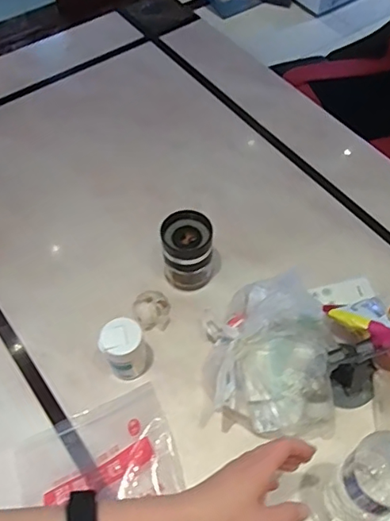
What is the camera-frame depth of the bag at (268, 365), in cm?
65.8
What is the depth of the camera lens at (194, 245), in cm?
74.1
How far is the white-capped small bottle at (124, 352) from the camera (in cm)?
65.8
